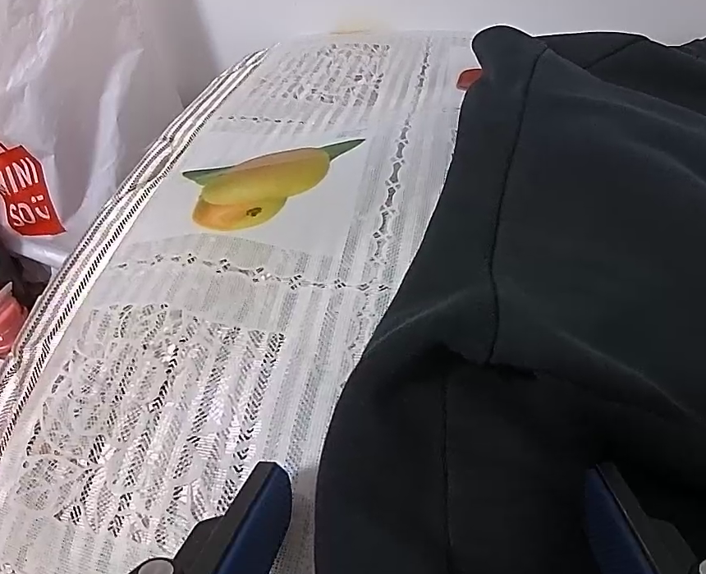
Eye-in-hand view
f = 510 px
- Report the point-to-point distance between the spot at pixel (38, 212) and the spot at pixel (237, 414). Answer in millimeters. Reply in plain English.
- roughly 351 millimetres
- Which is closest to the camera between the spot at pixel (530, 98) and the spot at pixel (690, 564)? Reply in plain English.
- The spot at pixel (690, 564) is nearer the lens.
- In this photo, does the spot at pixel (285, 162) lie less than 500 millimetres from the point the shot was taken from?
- yes
